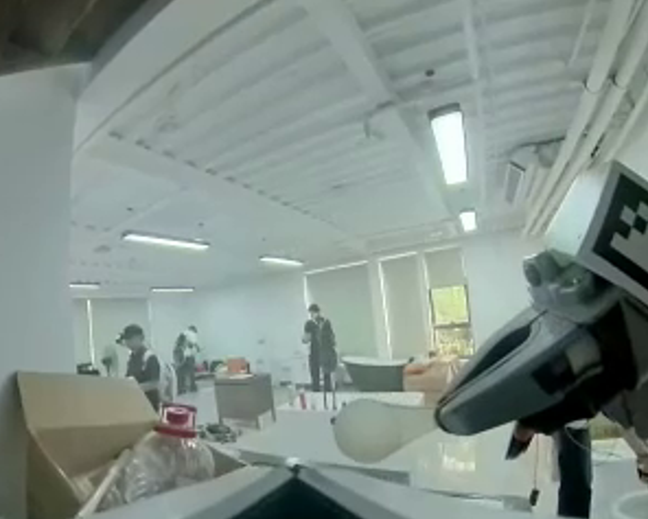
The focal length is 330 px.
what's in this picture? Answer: a gripper next to a pale rounded object in a big white room, with an open cardboard box, a clear bottle with a red cap and a few people in the background.
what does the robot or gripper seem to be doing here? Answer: it seems to be holding or moving a pale, rounded object with its gripper.
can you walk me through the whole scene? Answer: it's a bright white room with a ribbed ceiling, strip lights and windows with blinds along the far side. a dark gripper comes in from the right next to a pale rounded object, and an open cardboard box with a clear, red-capped plastic bottle sits at the lower left. several people are in the background among tables and other furniture.
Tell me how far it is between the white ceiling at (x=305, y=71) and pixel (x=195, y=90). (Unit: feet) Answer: 2.1
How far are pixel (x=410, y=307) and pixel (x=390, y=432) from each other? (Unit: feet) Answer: 14.8
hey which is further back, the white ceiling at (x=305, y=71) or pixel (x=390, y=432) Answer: white ceiling at (x=305, y=71)
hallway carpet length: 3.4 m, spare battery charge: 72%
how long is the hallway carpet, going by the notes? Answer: the hallway carpet is 3.4 m long.
